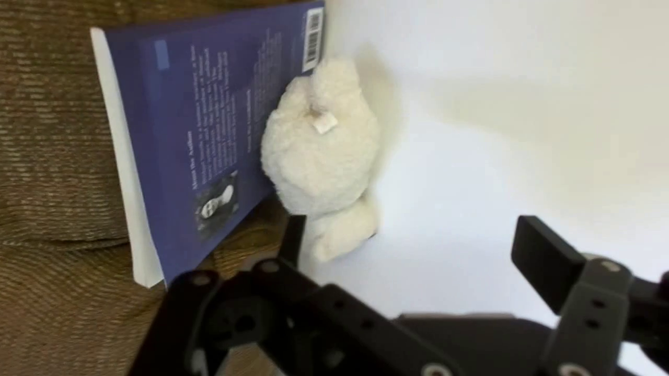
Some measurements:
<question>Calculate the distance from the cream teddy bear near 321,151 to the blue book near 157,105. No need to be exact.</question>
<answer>The 3D distance between the cream teddy bear near 321,151 and the blue book near 157,105 comes to 126 mm.</answer>
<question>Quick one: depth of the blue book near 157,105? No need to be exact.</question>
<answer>The blue book near 157,105 is at a depth of 202 mm.</answer>
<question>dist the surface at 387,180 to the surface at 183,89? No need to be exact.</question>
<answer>Measured in 3D, the distance from the surface at 387,180 to the surface at 183,89 is 193 mm.</answer>
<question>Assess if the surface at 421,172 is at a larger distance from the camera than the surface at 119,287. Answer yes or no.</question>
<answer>Yes</answer>
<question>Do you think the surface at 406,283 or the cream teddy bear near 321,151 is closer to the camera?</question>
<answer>In the comparison between the surface at 406,283 and the cream teddy bear near 321,151, the closer to the camera is the cream teddy bear near 321,151.</answer>
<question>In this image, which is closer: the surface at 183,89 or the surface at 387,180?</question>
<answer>In this photo, of the surface at 183,89 and the surface at 387,180, the one closer to the camera is the surface at 183,89.</answer>
